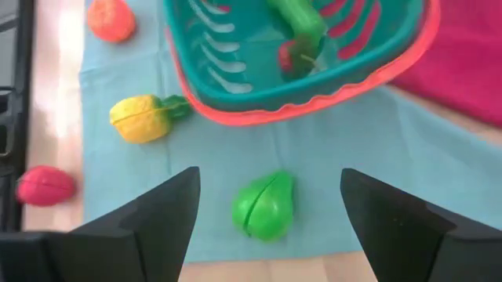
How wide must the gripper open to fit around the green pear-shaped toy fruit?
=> 0.048m
